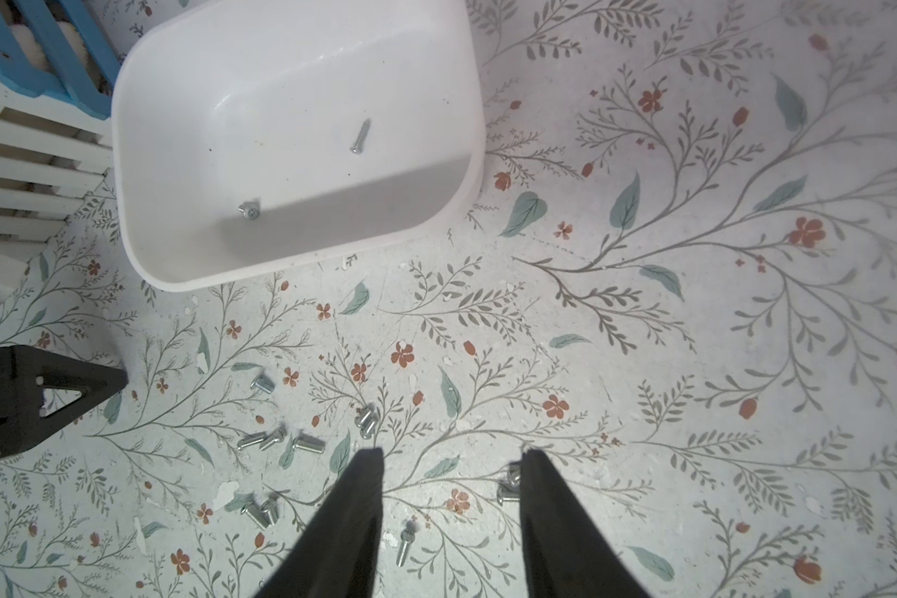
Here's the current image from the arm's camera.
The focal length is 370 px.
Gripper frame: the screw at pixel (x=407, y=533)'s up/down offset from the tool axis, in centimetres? Down by 17.7 cm.
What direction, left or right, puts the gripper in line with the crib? Left.
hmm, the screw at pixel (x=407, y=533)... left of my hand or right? Left.
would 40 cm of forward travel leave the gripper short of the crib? No.
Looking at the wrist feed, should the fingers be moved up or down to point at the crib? Up.
